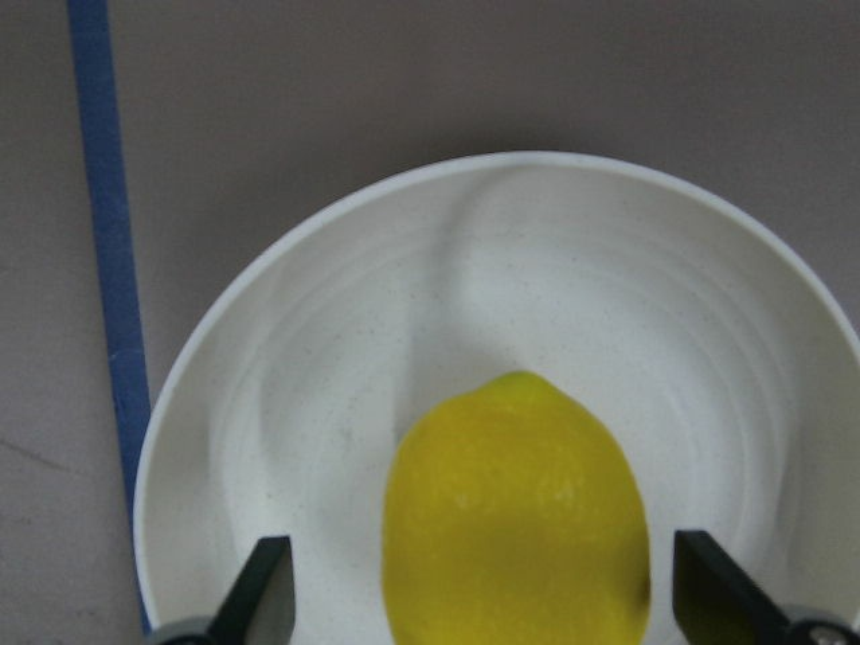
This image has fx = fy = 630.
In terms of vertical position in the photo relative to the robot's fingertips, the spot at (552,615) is further down.
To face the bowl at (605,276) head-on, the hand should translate 3.5 cm to the right and 6.9 cm up.
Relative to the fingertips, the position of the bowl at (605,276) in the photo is higher.
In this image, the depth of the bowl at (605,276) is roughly 17.1 cm.
